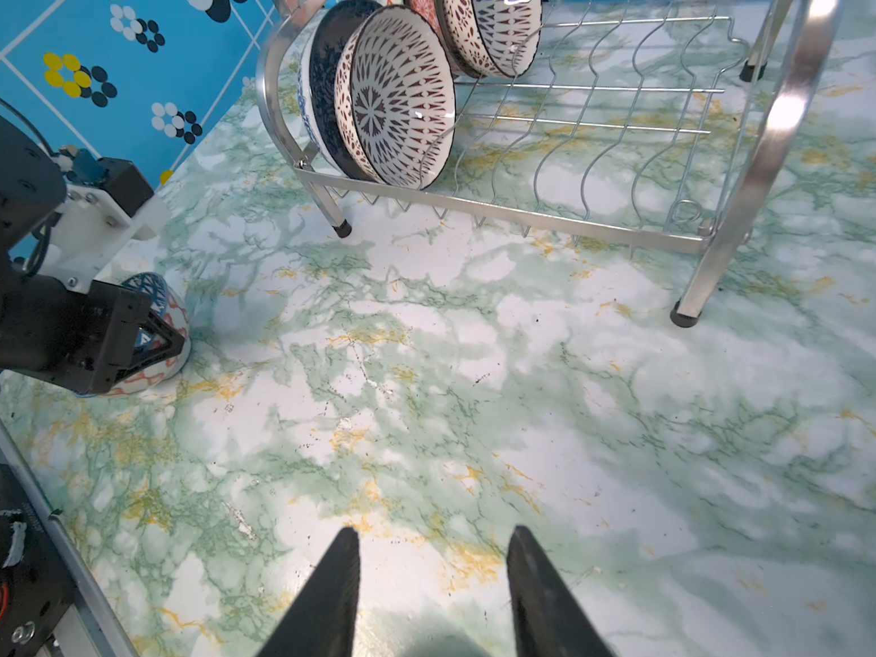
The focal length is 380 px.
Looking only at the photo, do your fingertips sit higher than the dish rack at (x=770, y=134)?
no
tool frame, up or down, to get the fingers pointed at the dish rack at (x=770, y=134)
up
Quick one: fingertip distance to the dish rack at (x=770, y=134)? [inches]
8.0in
